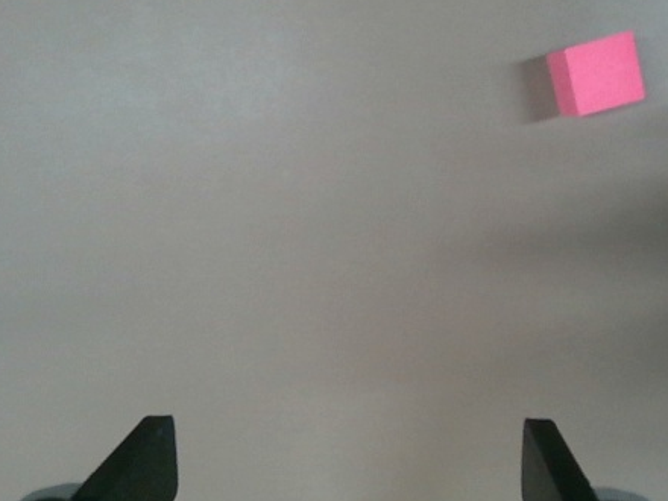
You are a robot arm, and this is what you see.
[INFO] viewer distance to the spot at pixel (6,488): 718 millimetres
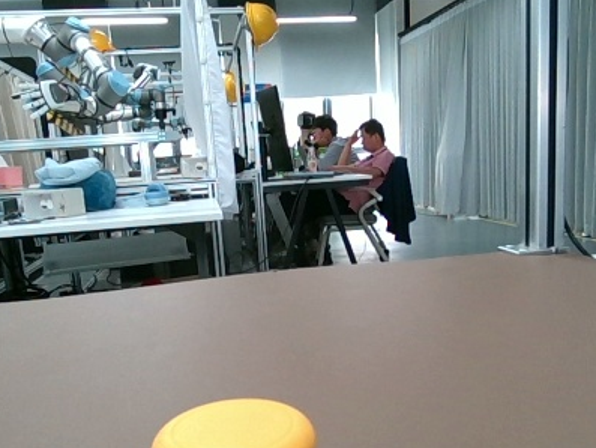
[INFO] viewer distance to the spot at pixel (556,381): 334 millimetres
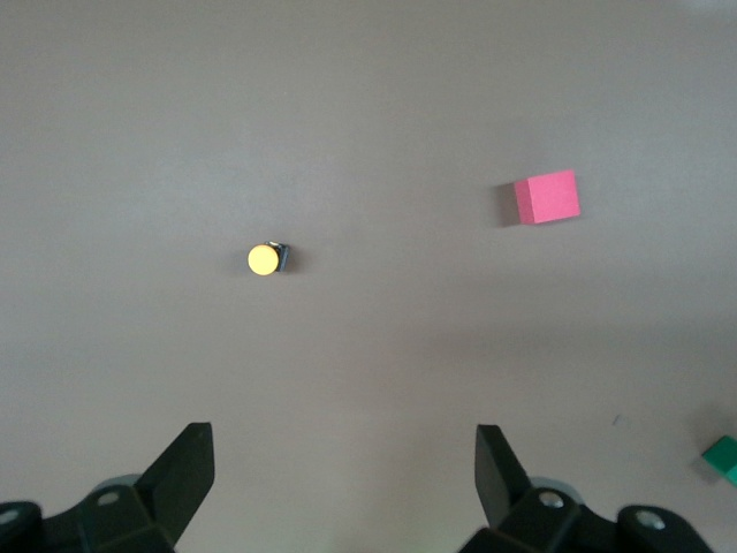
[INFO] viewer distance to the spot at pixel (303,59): 615 millimetres
